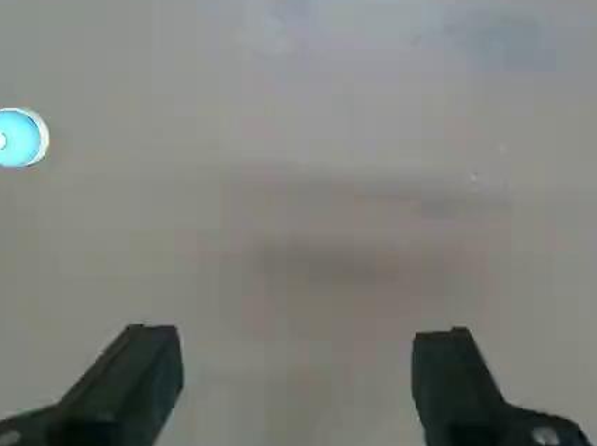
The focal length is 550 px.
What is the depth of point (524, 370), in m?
0.626
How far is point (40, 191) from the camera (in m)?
0.593
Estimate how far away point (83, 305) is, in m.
0.616
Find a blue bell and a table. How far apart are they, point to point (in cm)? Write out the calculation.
Blue bell: at (11, 139), depth ≈ 55.1 cm
Table: at (444, 34), depth ≈ 55.9 cm
Offset across the image ≈ 45.6 cm
Depth offset = 55.9 − 55.1 = 0.8 cm
Distance = √(offset across the image² + depth offset²) = √(45.6² + 0.8²) = 45.6 cm
